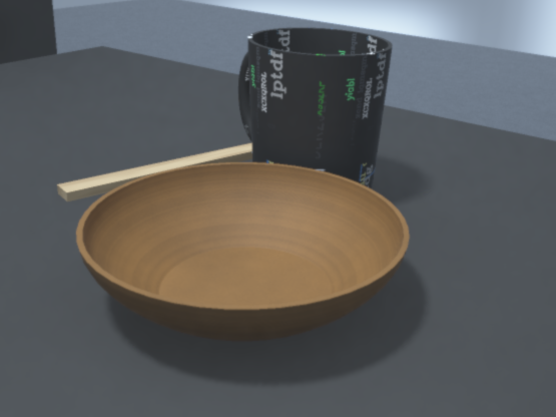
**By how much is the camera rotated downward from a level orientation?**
Around 25 degrees

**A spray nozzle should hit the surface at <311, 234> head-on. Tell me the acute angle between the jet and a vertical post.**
Around 37 degrees

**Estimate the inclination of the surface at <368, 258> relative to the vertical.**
Around 47 degrees

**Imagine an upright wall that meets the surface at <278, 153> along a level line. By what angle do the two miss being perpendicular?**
Around 87 degrees

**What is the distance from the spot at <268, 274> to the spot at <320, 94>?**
Around 9.7 centimeters

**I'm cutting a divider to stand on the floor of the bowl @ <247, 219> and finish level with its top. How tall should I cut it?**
Around 3.4 centimeters

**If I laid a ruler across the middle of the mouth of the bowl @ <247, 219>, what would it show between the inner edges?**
Around 13.7 centimeters

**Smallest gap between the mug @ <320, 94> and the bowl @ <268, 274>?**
Around 0.9 centimeters

